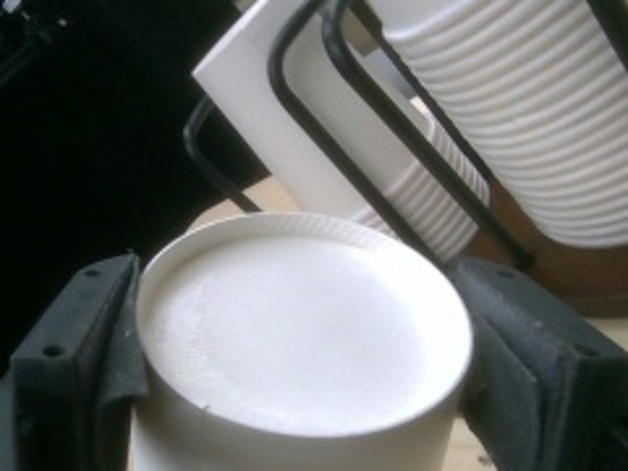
Operator: Can you tell if the spot at x=579, y=294 is more than 9.6 centimetres away from the camera? (Y/N)
Robot: Y
Operator: Is the spot at x=121, y=331 nearer to the camera than the spot at x=344, y=87, or the other way round?
Robot: The spot at x=121, y=331
Operator: Next, the distance between the spot at x=344, y=87 and the spot at x=579, y=294.
Robot: 11.2 centimetres
Operator: Order the spot at x=260, y=312 and the spot at x=516, y=100 by distance to the camera: which is closest?
Robot: The spot at x=260, y=312
